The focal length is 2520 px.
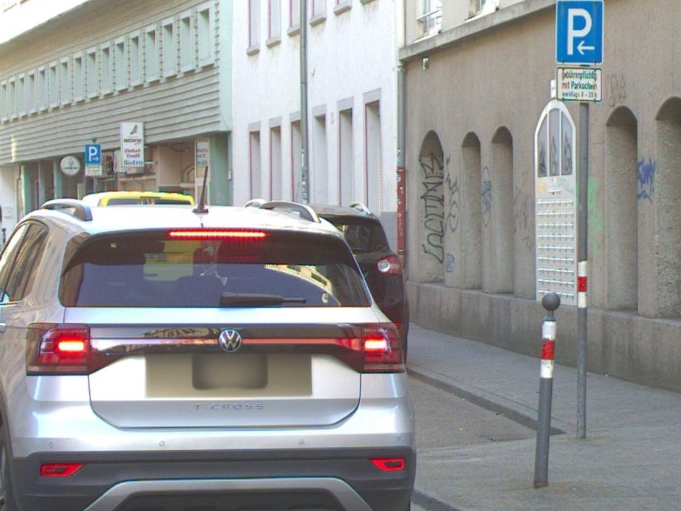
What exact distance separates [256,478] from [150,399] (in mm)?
519

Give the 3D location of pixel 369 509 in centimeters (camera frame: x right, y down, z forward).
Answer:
(11, 101, 1012)

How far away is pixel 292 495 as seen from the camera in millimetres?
9989

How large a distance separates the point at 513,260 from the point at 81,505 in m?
18.2

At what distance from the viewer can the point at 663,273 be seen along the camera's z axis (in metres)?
21.4

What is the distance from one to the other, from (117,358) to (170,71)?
152 ft

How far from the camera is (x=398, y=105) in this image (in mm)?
35758

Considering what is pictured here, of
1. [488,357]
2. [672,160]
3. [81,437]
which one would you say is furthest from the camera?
[488,357]

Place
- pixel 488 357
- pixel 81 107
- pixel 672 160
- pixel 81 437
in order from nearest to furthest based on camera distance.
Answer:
1. pixel 81 437
2. pixel 672 160
3. pixel 488 357
4. pixel 81 107

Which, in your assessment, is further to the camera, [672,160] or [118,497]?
[672,160]

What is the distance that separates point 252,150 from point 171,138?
639 centimetres

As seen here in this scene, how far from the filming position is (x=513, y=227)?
27.8 meters

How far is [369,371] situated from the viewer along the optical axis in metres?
10.2

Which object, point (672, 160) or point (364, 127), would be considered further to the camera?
point (364, 127)

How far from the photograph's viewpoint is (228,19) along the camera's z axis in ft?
163

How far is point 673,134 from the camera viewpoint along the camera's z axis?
21.1 metres

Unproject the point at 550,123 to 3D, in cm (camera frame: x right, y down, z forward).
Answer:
(216, -135, 2580)

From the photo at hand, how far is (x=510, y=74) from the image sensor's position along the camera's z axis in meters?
27.7

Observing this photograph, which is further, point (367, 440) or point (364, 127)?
point (364, 127)

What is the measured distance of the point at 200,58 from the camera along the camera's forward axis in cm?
5229

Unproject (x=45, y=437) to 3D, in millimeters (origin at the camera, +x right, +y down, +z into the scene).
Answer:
(-1163, 716, 9960)

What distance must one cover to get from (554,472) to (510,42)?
14025mm

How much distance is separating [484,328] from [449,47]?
4.03 metres
